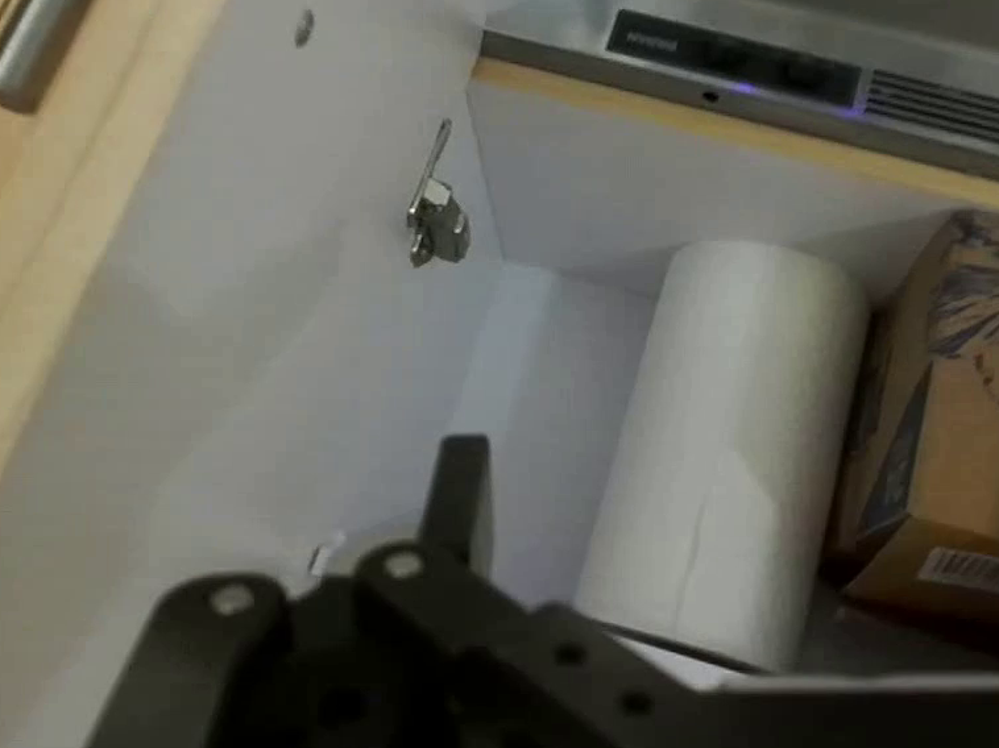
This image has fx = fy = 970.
The horizontal direction the brown box located at (960,353) must move in the image to reach the white paper roll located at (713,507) is left.
Toward the white paper roll, the brown box located at (960,353) must move in the image in this vertical direction: down.
